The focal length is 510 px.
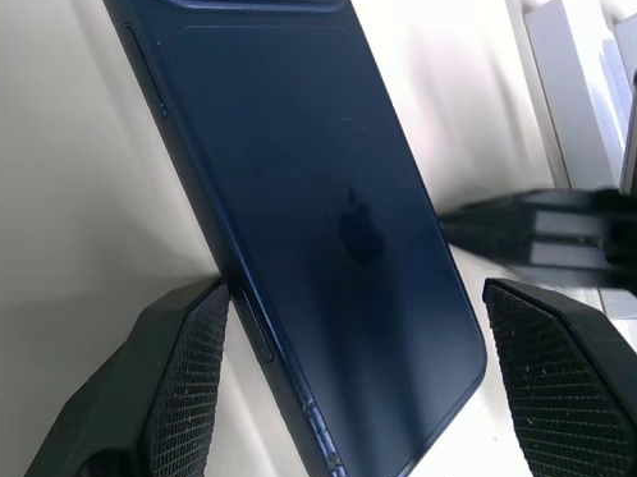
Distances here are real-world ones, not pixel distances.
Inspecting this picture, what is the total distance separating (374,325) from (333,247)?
20 millimetres

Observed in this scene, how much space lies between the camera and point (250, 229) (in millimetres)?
99

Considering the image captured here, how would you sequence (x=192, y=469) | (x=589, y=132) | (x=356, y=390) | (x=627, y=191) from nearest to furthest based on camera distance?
1. (x=192, y=469)
2. (x=356, y=390)
3. (x=627, y=191)
4. (x=589, y=132)

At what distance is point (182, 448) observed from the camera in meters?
0.070

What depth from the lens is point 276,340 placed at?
0.098 metres

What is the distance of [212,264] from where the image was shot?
0.335 ft

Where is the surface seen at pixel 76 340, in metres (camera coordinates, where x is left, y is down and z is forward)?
(0.041, 0.017, 0.084)

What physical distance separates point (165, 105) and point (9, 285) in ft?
0.138

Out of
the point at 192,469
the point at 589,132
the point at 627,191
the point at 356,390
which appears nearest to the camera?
the point at 192,469

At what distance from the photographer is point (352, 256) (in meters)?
0.121

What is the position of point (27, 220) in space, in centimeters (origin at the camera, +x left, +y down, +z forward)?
(4.9, -0.3, 8.3)

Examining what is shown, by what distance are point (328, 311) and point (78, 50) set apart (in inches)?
2.82

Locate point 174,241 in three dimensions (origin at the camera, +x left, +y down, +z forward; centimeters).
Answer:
(2.8, 0.1, 9.8)

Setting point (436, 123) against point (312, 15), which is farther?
point (436, 123)

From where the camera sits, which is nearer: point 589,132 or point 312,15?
point 312,15

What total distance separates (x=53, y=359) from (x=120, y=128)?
45 mm

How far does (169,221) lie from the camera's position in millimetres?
98

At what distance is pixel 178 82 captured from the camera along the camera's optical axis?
0.096m

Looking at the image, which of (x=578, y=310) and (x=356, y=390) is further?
(x=356, y=390)

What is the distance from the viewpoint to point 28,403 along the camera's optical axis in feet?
0.254

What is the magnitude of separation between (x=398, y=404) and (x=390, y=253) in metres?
0.037

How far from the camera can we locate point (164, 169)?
10.1 cm

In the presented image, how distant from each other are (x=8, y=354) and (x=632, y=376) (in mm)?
91
